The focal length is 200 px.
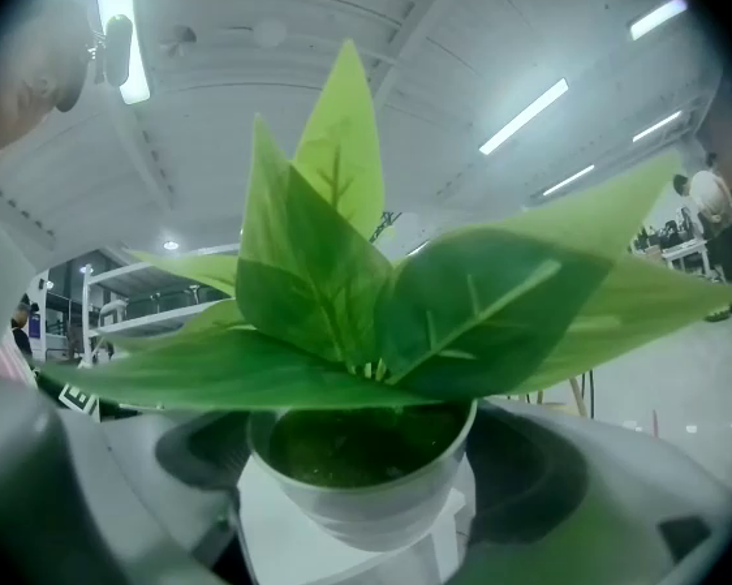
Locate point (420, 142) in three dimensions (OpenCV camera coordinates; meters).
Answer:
(0.638, -1.747, 1.967)

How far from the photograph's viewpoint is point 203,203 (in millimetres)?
1768

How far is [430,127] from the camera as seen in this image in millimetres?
1745

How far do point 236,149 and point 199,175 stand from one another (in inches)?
19.37

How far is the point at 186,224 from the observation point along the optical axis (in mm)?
1874

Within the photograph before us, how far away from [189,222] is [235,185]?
0.795 meters

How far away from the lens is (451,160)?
7.740ft

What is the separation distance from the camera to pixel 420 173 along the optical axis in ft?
8.364

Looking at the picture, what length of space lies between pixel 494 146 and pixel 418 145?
0.841 metres

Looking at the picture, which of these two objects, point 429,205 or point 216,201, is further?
point 429,205

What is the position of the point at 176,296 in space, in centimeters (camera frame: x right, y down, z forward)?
(-137.9, 1.1, 108.8)

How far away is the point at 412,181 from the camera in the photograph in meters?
2.696

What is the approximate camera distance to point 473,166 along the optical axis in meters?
2.506

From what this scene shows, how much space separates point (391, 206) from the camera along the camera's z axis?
110.08 inches

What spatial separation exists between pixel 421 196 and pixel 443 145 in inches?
42.78

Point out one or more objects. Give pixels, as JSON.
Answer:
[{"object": "small white pot", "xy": [366, 474]}]
